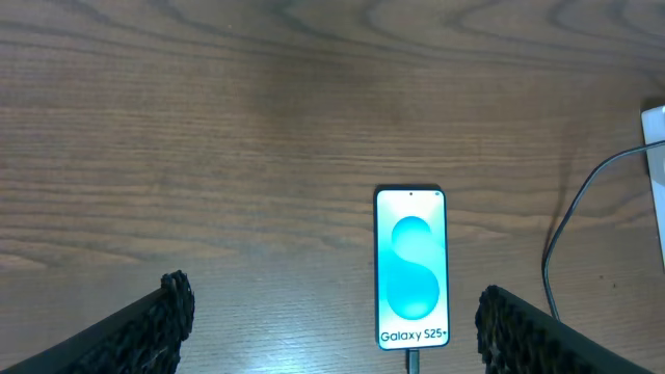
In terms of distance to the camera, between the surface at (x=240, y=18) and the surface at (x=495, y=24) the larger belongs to the surface at (x=495, y=24).
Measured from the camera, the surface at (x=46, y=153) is 0.30 m away.
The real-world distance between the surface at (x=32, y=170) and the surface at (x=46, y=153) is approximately 0.02 m.
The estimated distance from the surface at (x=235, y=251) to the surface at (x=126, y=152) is 0.14 m.
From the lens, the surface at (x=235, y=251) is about 0.32 m away.
